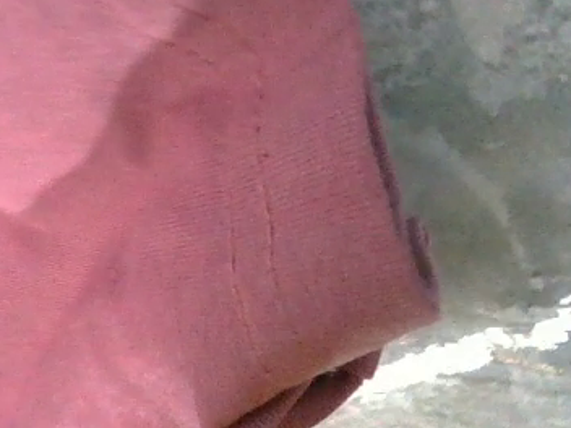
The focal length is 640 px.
Q1. How much distance separates the camera from the point at (443, 342)? Report lengths in millimeters. Use a full sentence.
A1. From where the picture was taken, the point at (443, 342) is about 112 millimetres away.

Q2. How much distance separates the camera from the point at (424, 72)? Report lengths in millimeters. Use a full sentence.
A2. From where the picture was taken, the point at (424, 72) is about 96 millimetres away.

Q3. How much distance separates the camera from the point at (407, 101)? Report lengths in millimeters. Use a full sentence.
A3. From where the picture was taken, the point at (407, 101) is about 99 millimetres away.

Q4. How much distance separates the camera from the point at (296, 328)? Report lengths in millimeters. Use a full sentence.
A4. From where the picture was taken, the point at (296, 328) is about 97 millimetres away.

Q5. How much distance separates the camera from the point at (391, 383)? Report lengths in millimeters. Use a full sentence.
A5. From where the picture was taken, the point at (391, 383) is about 119 millimetres away.

Q6. How much distance separates the camera from the point at (515, 354)? Report lengths in millimeters. Use a full sentence.
A6. From where the picture was taken, the point at (515, 354) is about 108 millimetres away.

